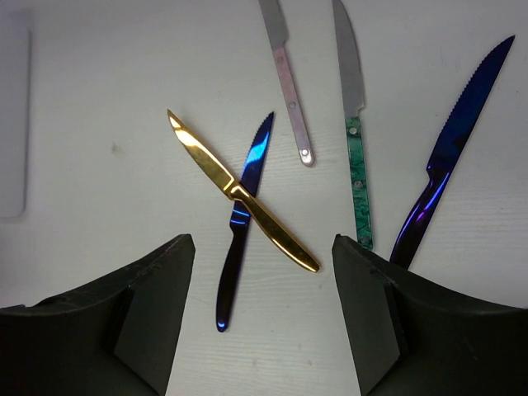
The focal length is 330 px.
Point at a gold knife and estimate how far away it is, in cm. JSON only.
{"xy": [277, 233], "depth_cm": 29.6}
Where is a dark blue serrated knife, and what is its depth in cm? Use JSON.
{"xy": [460, 123], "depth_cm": 25.1}
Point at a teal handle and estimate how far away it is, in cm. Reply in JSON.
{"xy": [356, 158], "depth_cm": 27.2}
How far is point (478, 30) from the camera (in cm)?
25.2
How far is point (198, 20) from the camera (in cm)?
34.3
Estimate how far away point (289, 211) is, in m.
0.297
